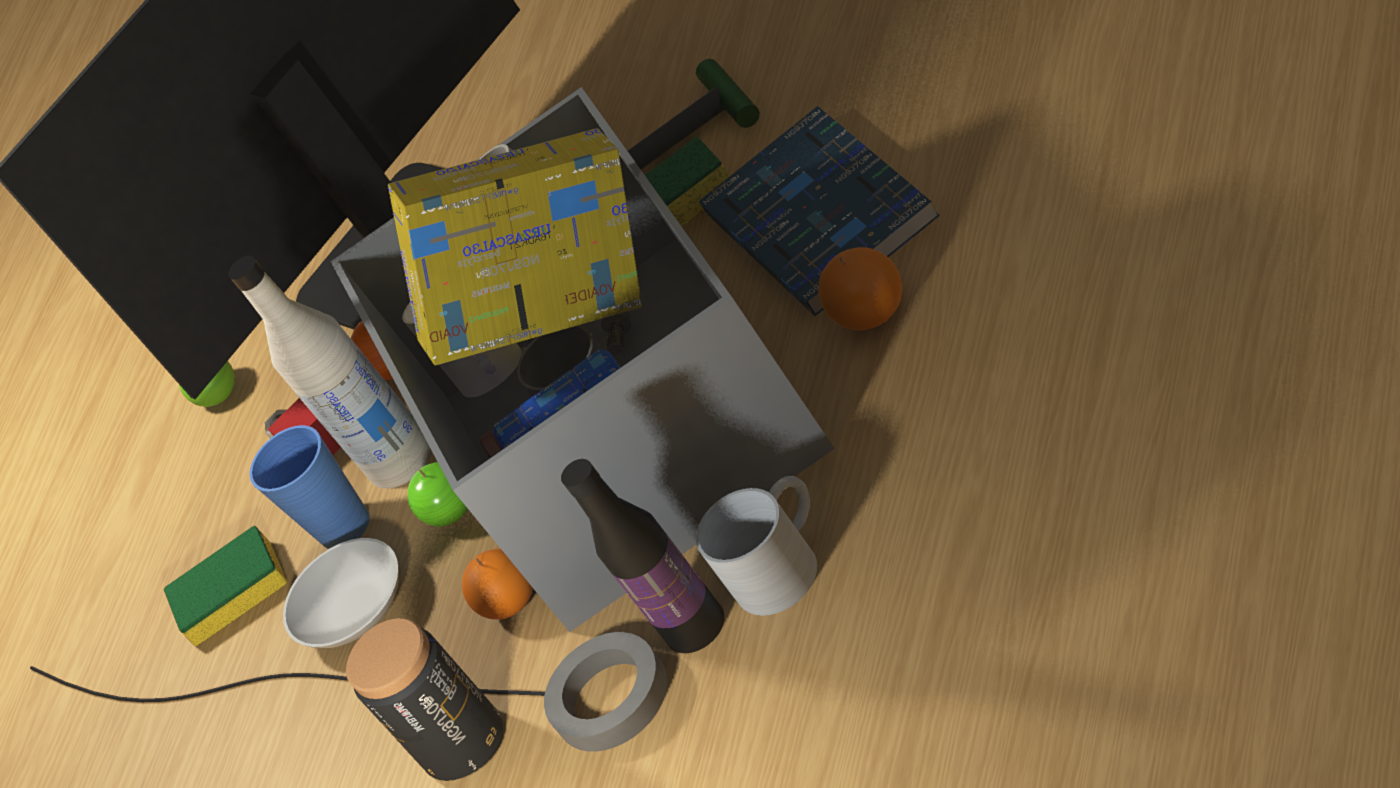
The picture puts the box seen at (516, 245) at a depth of 2.9 metres.
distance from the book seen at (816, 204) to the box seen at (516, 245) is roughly 0.4 metres
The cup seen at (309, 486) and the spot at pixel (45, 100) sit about 1.1 metres from each other.
